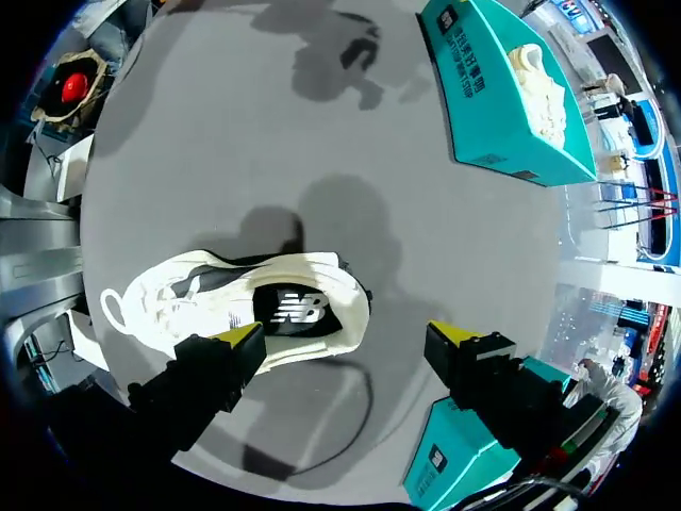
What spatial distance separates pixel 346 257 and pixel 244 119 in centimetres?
21.3

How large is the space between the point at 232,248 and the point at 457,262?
0.962 ft

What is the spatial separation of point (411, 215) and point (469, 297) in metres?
0.161

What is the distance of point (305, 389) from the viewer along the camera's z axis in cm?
26.0

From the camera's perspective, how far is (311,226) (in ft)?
0.825

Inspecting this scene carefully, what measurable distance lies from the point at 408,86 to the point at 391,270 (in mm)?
270

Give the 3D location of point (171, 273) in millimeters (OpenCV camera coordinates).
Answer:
(-173, 27, 180)

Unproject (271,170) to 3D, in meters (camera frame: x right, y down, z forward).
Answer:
(-0.081, -0.086, 0.240)

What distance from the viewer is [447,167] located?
28.1cm

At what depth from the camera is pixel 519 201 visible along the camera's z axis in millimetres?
315

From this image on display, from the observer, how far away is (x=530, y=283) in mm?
333

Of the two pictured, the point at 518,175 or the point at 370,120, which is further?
the point at 518,175

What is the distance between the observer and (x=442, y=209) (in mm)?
282

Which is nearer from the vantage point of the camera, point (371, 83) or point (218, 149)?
point (218, 149)

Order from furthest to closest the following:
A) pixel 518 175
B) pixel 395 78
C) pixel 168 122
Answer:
pixel 518 175
pixel 395 78
pixel 168 122

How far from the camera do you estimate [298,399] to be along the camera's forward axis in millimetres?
259

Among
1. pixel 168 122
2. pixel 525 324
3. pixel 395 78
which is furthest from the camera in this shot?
pixel 525 324

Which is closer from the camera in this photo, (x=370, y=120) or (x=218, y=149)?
(x=218, y=149)

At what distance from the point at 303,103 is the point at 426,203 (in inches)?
8.03

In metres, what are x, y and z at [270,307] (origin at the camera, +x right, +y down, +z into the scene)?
(-0.070, 0.059, 0.207)

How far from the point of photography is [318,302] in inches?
8.37

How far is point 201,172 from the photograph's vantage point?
22.3 centimetres

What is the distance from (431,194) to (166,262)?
0.332m
